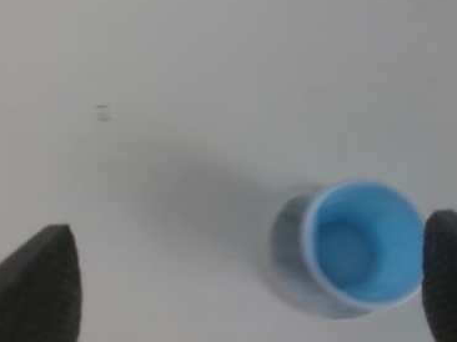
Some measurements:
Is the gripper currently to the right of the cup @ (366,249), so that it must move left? No.
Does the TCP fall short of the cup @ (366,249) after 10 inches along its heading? No.
